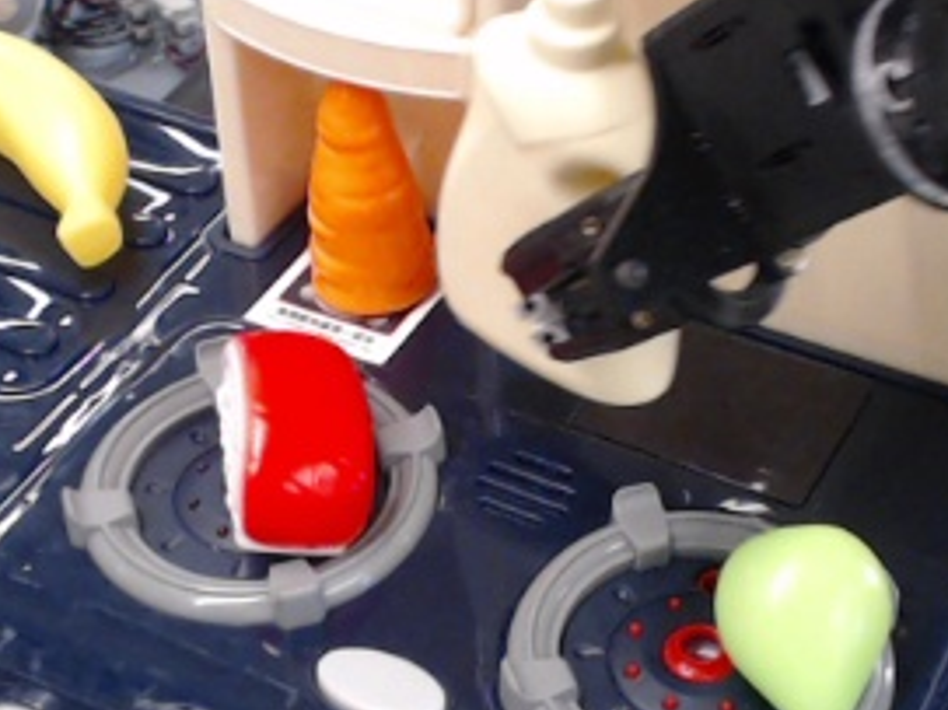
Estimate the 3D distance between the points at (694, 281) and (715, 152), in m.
0.026
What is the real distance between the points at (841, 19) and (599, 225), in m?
0.065
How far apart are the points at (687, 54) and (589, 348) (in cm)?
6.5
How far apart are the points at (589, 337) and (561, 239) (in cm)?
2.3
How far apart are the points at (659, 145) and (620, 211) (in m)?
0.016
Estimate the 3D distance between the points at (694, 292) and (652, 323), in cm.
1.0
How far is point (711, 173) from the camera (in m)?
0.389
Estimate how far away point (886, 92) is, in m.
0.353
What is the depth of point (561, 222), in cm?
40.5
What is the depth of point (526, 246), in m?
0.420
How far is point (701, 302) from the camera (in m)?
0.402
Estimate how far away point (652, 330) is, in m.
0.402
